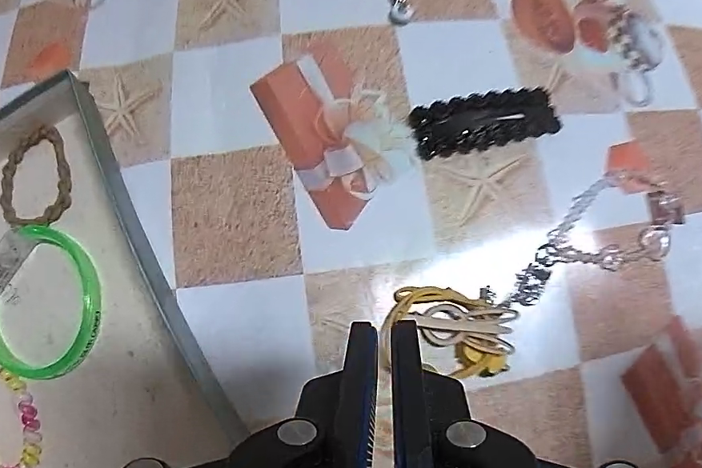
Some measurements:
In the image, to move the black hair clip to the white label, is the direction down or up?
Down.

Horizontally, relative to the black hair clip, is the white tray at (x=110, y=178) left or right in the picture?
Left.

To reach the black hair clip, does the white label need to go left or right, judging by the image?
Right.

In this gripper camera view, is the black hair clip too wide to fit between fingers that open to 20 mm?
Yes.

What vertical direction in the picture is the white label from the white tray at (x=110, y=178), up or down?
Down.

